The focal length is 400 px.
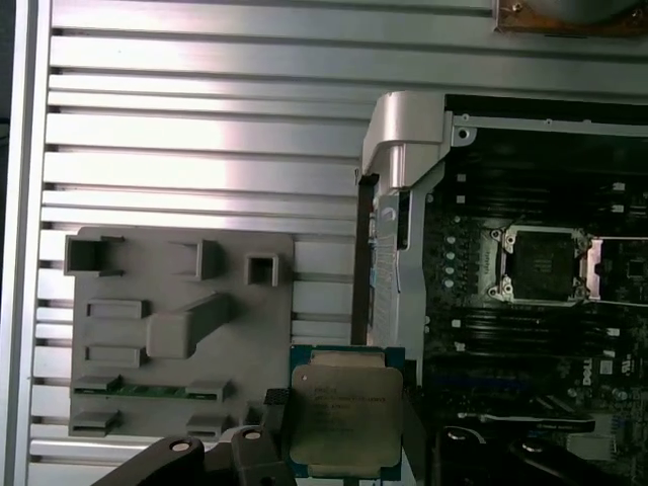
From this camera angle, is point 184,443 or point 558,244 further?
point 558,244

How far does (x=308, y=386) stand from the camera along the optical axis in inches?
5.97

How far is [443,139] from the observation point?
0.782ft

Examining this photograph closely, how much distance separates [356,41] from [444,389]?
1.160 feet

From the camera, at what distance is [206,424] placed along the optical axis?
380mm

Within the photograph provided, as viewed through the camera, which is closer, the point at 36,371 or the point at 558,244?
the point at 558,244

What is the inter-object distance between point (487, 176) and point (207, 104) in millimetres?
288

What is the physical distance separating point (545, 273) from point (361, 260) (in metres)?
0.18

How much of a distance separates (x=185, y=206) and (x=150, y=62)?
0.15m

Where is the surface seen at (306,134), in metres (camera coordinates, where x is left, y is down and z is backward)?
(0.016, -0.115, -0.408)

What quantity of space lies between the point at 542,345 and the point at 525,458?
0.33m

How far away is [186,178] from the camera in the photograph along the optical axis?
40.9cm

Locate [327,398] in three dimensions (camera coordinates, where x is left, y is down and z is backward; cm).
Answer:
(-0.2, 5.7, -15.2)

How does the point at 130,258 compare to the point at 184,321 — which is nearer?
the point at 184,321

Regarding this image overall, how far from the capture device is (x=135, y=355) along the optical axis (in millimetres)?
388

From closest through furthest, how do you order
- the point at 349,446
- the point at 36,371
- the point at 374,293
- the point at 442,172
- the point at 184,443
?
1. the point at 184,443
2. the point at 349,446
3. the point at 442,172
4. the point at 374,293
5. the point at 36,371

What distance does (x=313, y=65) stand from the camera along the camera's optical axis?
1.342 ft

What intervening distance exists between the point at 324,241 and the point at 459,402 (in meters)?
0.19

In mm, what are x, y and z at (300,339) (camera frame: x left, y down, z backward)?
(22, 93, -407)

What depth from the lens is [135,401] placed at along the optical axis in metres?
0.40

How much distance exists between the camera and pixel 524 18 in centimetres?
39.9

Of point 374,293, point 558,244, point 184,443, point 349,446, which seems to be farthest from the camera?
point 558,244

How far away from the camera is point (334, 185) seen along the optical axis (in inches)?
16.07
